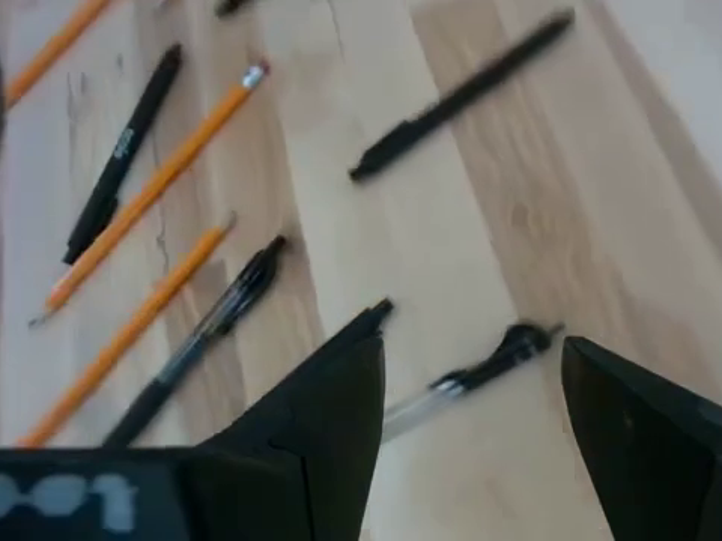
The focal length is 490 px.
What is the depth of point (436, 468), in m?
0.206
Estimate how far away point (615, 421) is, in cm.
8.1
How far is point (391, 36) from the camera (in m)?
0.277
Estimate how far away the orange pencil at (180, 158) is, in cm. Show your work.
Physical size ≈ 19.2 cm
Edge pixels: (31, 325), (265, 65)
Size in the image = √((265 − 31)² + (325 − 65)²) = 350 px
Depth = focal length × physical size / size in the image = 490 × 19.2 / 350 = 26.9 cm
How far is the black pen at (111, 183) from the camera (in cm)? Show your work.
Physical size ≈ 14.3 cm
Edge pixels: (72, 263), (180, 48)
Size in the image = √((180 − 72)² + (263 − 48)²) = 241 px
Depth = focal length × physical size / size in the image = 490 × 14.3 / 241 = 29.1 cm
